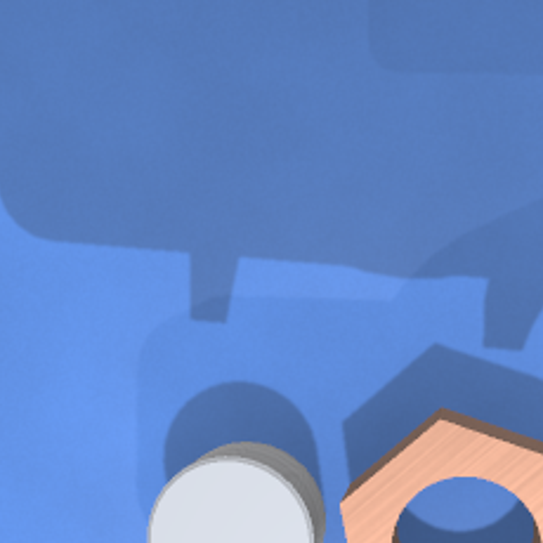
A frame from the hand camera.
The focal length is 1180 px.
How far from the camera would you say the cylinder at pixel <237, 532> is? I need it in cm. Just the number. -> 20.0
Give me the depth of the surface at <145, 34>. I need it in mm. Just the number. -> 225
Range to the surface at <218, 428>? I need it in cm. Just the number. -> 22.2
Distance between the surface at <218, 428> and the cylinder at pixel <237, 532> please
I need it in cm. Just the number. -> 2.7
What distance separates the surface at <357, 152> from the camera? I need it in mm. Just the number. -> 218
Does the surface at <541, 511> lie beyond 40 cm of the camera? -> No.
